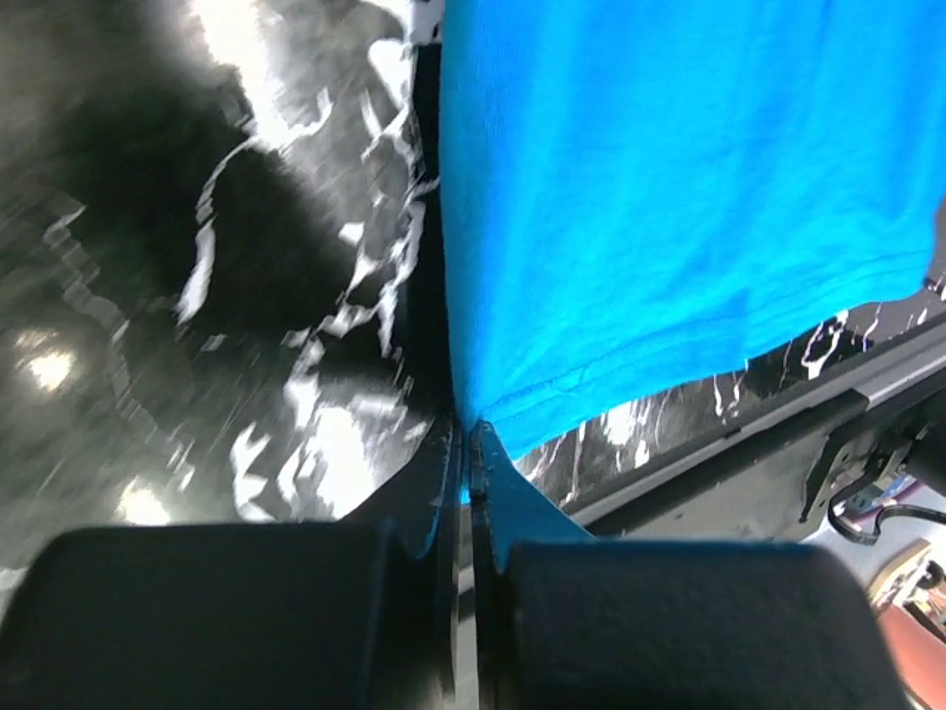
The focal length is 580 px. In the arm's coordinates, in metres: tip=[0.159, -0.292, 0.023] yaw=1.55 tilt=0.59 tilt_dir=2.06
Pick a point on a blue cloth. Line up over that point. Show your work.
Blue cloth: at (685, 181)
Where the gripper would land: (440, 402)
Gap right in the image: about 0.070 m
Gap up in the image: about 0.054 m
Image right, in the arm's axes = (cos(yaw), sin(yaw)) = (cos(1.55), sin(1.55)) = (0.021, 1.000)
Image up, in the arm's axes = (-sin(yaw), cos(yaw)) = (-1.000, 0.021)
Move = gap right * image right + gap up * image up = 0.070 * (0.021, 1.000) + 0.054 * (-1.000, 0.021) = (-0.053, 0.071) m
New position = tip + move = (0.159, -0.292) + (-0.053, 0.071) = (0.106, -0.221) m
Length of the move = sqrt((-0.053)^2 + 0.071^2) = 0.089 m
Lined up before moving (within 0.02 m)? 0.089 >= 0.02, so no
